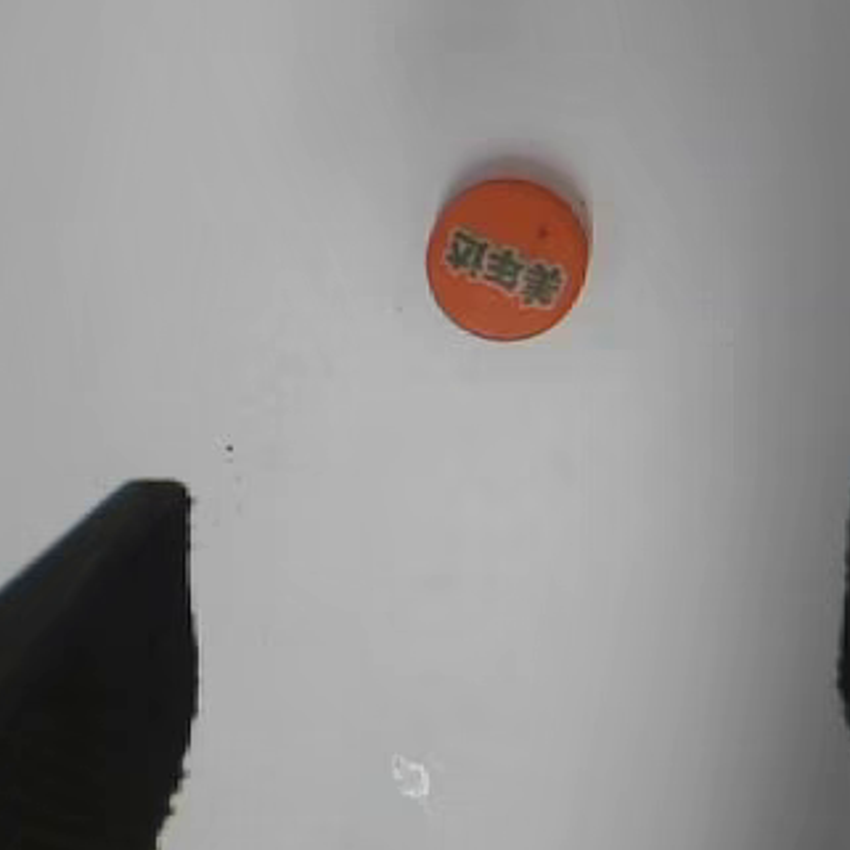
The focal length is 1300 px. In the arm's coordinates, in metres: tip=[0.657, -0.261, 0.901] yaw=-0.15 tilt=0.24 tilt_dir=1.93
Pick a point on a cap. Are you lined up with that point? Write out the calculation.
Cap: at (512, 260)
Where the gripper would land: (586, 302)
Gap right in the picture ≈ -0.012 m
Gap up in the picture ≈ 0.008 m
Picture right, in the arm's axes = (cos(yaw), sin(yaw)) = (cos(-0.15), sin(-0.15)) = (0.989, -0.149)
Picture up, in the arm's axes = (-sin(yaw), cos(yaw)) = (0.149, 0.989)
Move = gap right × picture right + gap up × picture up = -0.012 × (0.989, -0.149) + 0.008 × (0.149, 0.989) = (-0.011, 0.010) m
Target = tip + move = (0.657, -0.261) + (-0.011, 0.010) = (0.646, -0.251) m
Distance to move = √((-0.011)² + 0.010²) = 0.015 m
Lined up (within 0.02 m)? 0.015 < 0.02, so yes
